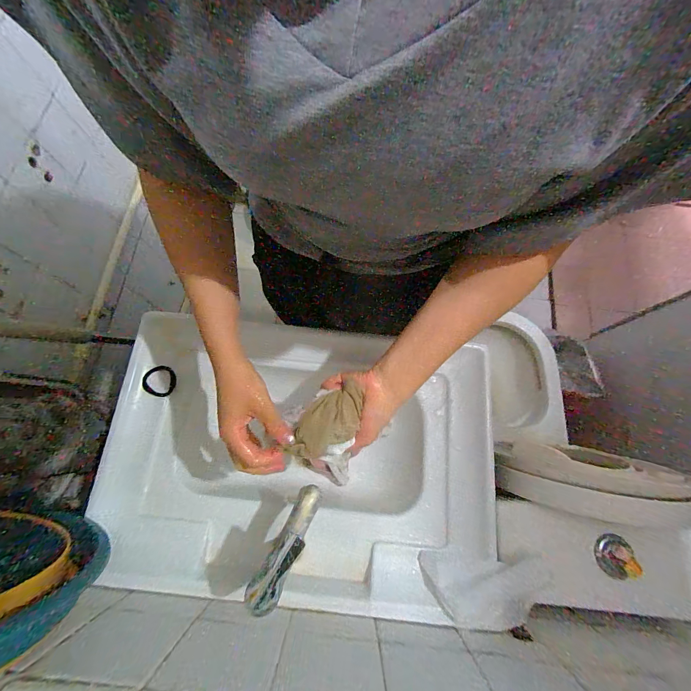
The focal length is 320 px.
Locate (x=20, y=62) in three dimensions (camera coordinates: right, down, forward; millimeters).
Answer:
(-599, -521, 586)

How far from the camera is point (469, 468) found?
0.50m

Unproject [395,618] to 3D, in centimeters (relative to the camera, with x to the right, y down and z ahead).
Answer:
(6.7, 36.7, 42.7)

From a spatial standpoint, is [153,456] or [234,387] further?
[153,456]

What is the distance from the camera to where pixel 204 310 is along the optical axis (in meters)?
0.34

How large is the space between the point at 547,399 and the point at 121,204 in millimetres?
1276

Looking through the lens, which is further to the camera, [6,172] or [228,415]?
[6,172]

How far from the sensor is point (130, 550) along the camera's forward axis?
1.469ft

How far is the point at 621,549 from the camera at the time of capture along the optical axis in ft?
1.60

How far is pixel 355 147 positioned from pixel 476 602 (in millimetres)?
547

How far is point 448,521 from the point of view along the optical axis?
0.48 metres

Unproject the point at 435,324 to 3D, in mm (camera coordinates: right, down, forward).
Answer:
(97, -22, 342)

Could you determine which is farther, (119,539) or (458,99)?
(119,539)

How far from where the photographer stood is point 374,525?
500 mm

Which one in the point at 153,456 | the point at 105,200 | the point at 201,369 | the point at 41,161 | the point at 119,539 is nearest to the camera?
the point at 119,539

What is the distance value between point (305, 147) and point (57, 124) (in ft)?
2.69

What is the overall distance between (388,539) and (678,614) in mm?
425

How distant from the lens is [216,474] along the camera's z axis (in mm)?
547

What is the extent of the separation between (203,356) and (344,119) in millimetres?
492

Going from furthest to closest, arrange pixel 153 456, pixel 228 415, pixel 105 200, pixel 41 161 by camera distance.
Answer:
1. pixel 105 200
2. pixel 41 161
3. pixel 153 456
4. pixel 228 415

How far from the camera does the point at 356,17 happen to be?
0.478ft

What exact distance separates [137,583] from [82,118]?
91.7cm

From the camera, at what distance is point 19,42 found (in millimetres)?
579
